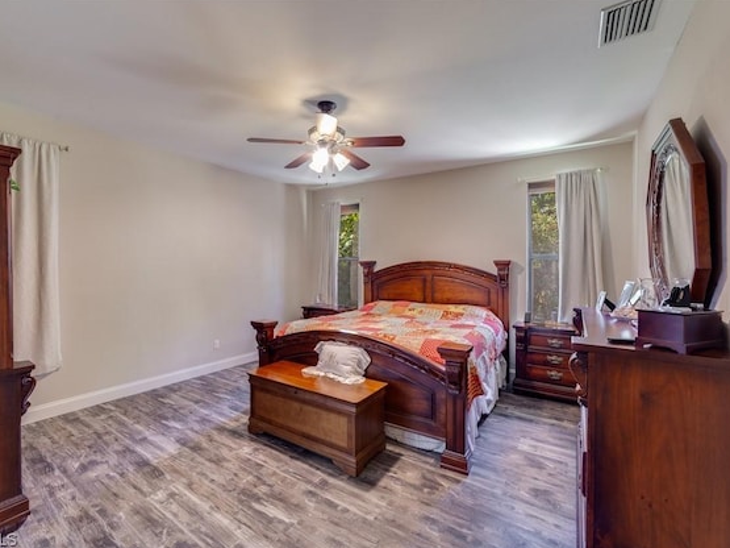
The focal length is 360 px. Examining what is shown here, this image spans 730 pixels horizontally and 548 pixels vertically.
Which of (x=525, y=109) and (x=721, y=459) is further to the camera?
(x=525, y=109)

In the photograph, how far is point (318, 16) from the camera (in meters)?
1.82

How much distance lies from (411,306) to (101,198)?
3645 mm

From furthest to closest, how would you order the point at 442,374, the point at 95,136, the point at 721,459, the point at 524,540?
the point at 95,136 → the point at 442,374 → the point at 524,540 → the point at 721,459

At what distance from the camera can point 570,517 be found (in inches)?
80.0

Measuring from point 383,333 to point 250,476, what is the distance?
4.81 ft

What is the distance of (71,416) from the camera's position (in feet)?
10.2

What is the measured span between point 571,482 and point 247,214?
457cm

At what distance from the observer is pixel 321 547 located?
1.76 metres

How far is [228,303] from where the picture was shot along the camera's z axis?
478 centimetres

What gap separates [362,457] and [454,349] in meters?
0.96

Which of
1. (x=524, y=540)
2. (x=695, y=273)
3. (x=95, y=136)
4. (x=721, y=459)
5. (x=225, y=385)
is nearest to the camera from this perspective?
(x=721, y=459)

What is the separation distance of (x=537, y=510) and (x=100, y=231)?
4.32 metres

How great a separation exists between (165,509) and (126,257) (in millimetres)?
2694

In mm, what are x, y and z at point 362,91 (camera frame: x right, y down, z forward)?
(-27, -1340, 2616)

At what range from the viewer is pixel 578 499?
6.39 feet

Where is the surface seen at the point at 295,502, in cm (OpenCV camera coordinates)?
(-42, 135, 208)

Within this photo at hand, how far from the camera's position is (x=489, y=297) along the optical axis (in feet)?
14.6

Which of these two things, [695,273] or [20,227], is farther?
[20,227]

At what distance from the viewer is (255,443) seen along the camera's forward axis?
8.99ft

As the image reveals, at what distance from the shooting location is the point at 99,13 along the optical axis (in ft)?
5.80

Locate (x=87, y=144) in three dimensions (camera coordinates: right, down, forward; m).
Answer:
(-2.73, -1.27, 3.35)

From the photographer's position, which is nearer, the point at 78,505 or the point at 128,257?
the point at 78,505
